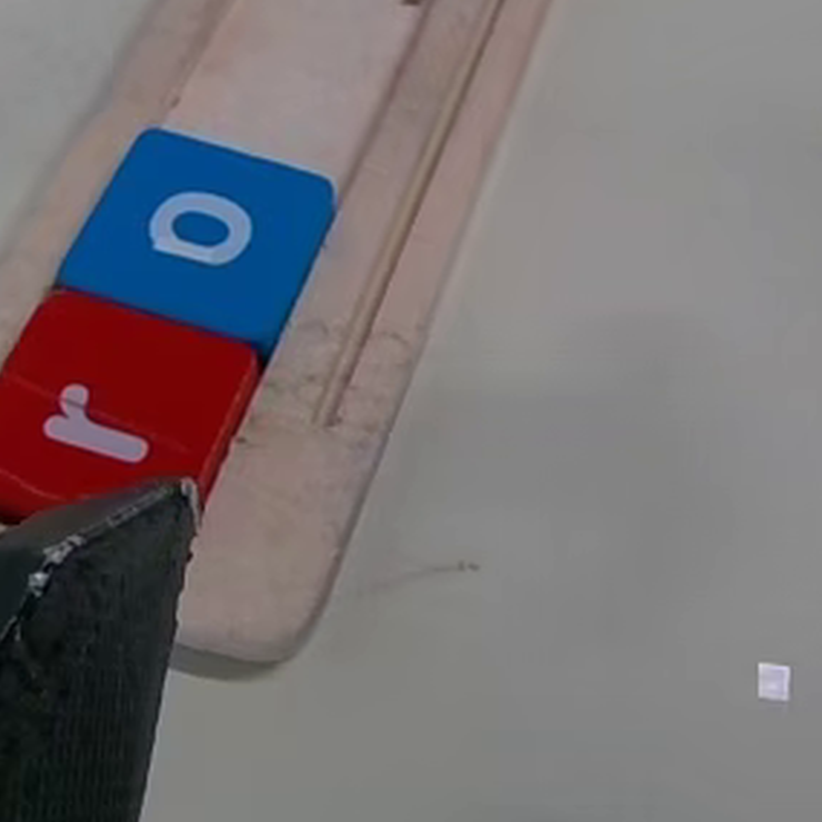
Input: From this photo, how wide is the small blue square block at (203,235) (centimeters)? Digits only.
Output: 3.1
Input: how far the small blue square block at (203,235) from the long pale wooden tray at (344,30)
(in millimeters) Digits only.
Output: 51
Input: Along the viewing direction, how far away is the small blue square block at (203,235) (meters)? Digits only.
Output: 0.162
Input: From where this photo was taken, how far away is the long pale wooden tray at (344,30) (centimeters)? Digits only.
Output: 19.0
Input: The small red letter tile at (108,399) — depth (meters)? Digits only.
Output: 0.148
